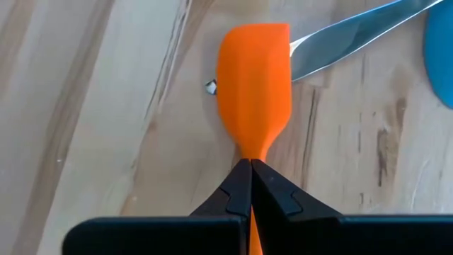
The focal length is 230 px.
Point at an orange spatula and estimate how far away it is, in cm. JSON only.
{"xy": [255, 78], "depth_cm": 11.4}
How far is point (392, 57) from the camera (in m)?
0.131
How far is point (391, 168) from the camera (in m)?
0.124
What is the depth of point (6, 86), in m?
0.129
